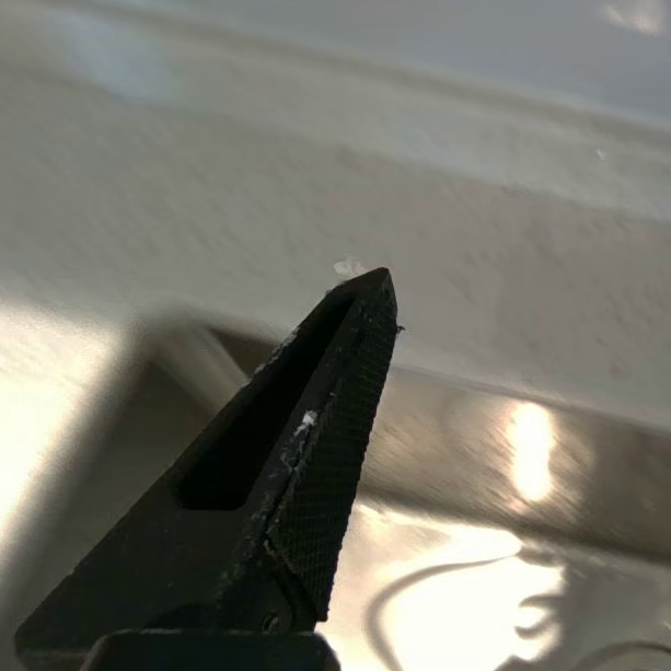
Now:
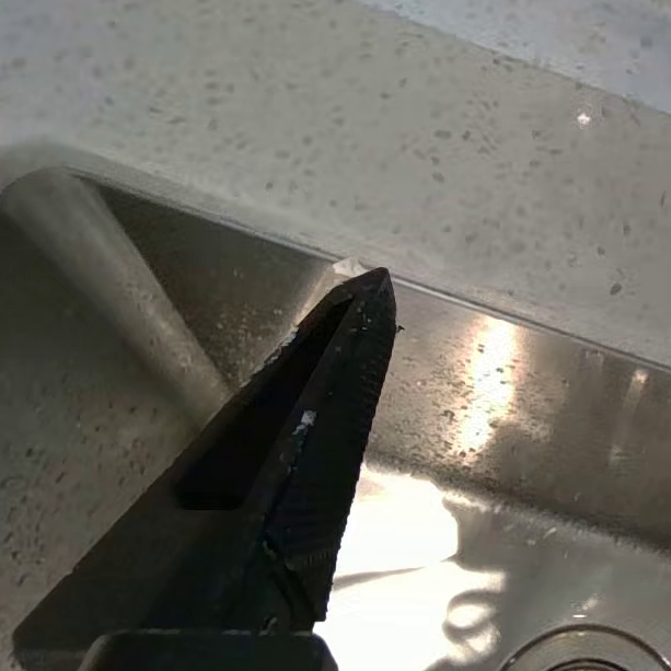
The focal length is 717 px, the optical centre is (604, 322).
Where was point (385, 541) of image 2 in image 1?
[454, 583]
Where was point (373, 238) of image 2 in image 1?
[423, 351]
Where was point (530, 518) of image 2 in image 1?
[573, 550]
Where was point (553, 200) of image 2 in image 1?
[558, 304]
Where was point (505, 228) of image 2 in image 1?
[522, 331]
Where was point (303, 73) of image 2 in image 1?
[359, 227]
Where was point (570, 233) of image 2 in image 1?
[574, 329]
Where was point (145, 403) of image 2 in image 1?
hidden
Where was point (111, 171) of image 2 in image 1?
[228, 322]
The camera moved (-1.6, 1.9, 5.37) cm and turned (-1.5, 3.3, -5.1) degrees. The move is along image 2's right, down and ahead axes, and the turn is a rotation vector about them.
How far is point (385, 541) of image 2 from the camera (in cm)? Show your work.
Match in image 1: (454, 583)
Lens distortion: small
Corrected for the turn = (454, 583) rotated by (1.5, -3.3, 5.1) degrees = (390, 549)
Shift in y = 549 - 541 = 8 px, too small to triangulate
Estimated depth: about 37.0 cm
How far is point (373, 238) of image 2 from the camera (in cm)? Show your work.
Match in image 1: (423, 351)
Lens distortion: small
Corrected for the turn = (423, 351) rotated by (1.5, -3.3, 5.1) degrees = (377, 314)
Shift in y = 314 - 238 = 76 px
Pixels from centre = 314 - 322 = -8 px
Depth = (focal length * move down - pixels from centre * move ahead) / shift = (717 * 1.9 - (-8) * 5.37) / 76 = (1362.3 - (-42.96)) / 76 = 1405.26 / 76 = 18.5 cm
